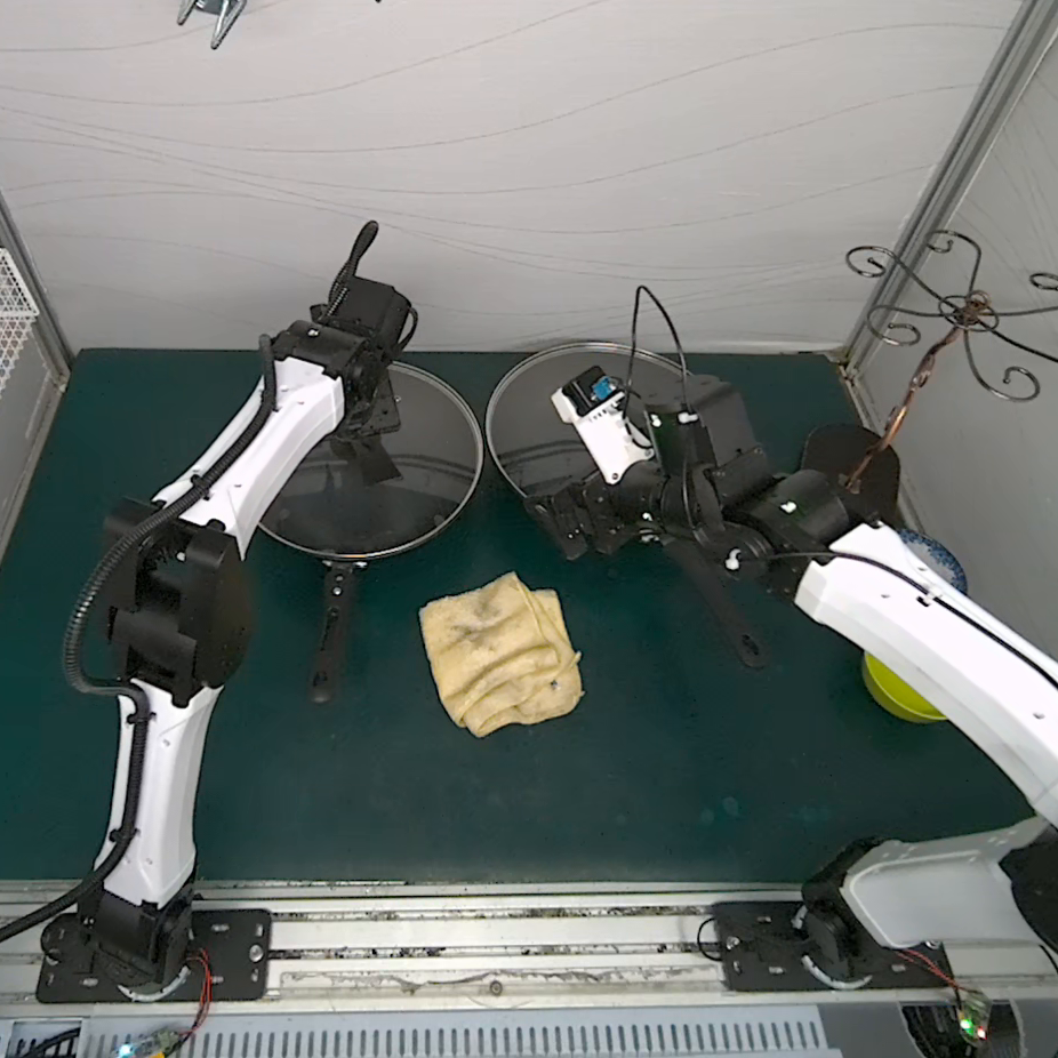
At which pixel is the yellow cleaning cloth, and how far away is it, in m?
(502, 654), 0.924 m
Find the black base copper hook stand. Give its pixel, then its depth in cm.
(956, 306), 84.4 cm
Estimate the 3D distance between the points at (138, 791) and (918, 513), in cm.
102.3
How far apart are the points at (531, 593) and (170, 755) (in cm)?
48.4
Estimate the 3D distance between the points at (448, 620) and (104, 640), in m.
0.442
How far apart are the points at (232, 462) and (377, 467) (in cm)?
30.9
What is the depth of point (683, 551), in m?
0.934
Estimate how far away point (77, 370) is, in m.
1.239
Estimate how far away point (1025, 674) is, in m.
0.461
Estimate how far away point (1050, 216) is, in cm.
90.0
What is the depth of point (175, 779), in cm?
61.4
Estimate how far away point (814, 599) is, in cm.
53.2
